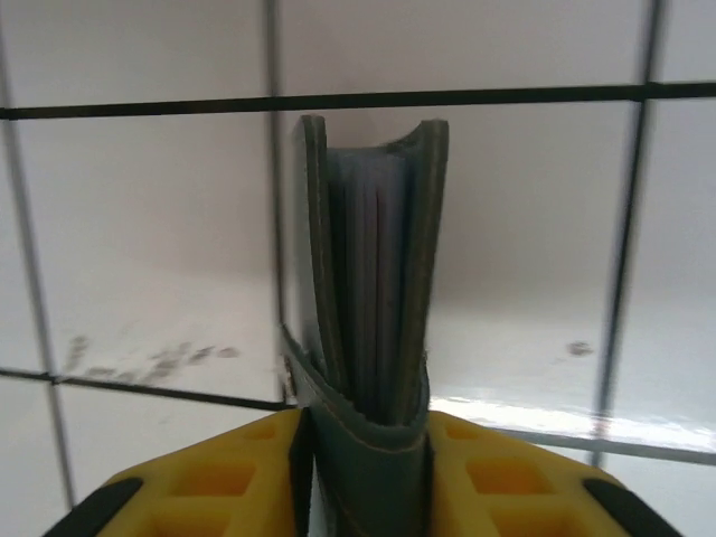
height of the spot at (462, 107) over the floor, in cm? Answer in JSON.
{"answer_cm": 0.0}

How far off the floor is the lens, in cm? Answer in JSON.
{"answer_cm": 13.0}

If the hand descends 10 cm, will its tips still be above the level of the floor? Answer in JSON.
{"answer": false}

